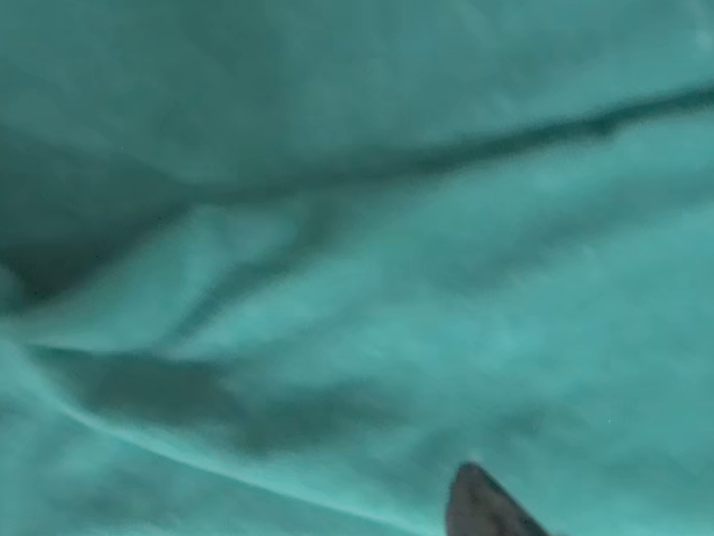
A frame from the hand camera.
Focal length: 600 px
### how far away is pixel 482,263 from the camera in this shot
about 149 millimeters

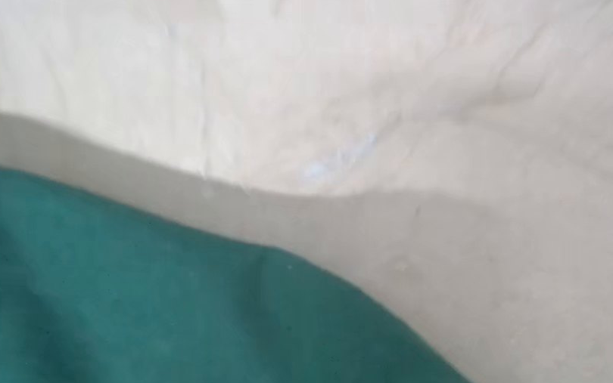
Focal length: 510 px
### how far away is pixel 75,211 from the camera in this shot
about 134 millimeters

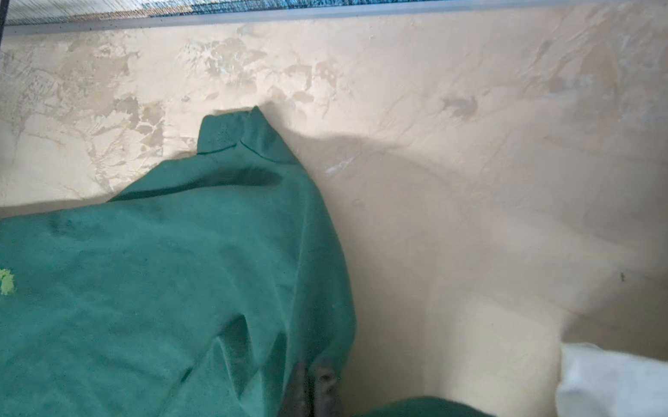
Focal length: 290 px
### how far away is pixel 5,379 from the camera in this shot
about 243 millimeters

